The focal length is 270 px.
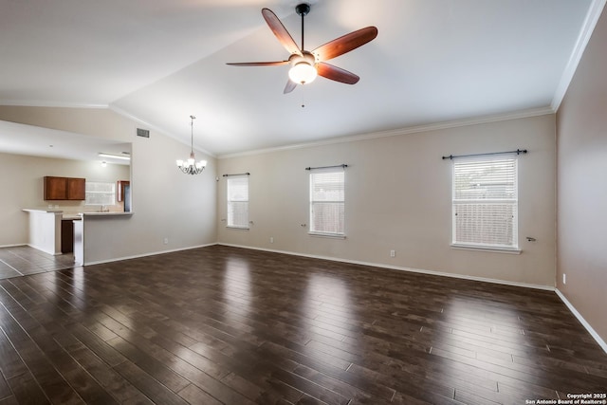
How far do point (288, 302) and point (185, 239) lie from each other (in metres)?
4.87

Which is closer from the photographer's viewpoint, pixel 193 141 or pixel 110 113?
pixel 110 113

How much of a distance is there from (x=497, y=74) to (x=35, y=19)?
4956 millimetres

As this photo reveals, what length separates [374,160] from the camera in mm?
5391

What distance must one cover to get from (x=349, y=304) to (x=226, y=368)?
1.74m

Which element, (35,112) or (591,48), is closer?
(591,48)

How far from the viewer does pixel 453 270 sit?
4.58 meters

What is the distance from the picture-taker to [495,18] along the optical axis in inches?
101

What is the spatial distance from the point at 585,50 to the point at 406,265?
3.69 meters

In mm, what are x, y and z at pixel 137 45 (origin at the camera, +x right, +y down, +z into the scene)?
(-1965, -1869, 3174)

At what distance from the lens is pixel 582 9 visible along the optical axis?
234 centimetres

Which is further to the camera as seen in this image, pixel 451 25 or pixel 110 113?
pixel 110 113

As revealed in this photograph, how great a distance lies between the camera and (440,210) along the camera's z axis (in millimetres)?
4688

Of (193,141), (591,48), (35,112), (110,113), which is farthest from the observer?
(193,141)

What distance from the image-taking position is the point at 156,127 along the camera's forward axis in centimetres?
644

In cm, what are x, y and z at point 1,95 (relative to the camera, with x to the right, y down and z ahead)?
(-460, -163, 407)

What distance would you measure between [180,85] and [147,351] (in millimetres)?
4010

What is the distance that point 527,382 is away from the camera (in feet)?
6.26

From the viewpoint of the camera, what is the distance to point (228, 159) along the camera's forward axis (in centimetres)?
791

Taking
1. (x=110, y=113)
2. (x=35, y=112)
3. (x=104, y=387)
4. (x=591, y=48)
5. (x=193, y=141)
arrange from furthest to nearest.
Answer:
(x=193, y=141) → (x=110, y=113) → (x=35, y=112) → (x=591, y=48) → (x=104, y=387)

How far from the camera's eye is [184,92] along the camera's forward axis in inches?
186

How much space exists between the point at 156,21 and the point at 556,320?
5315 millimetres

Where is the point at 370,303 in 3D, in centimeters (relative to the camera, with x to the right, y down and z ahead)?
(85, 128, 340)
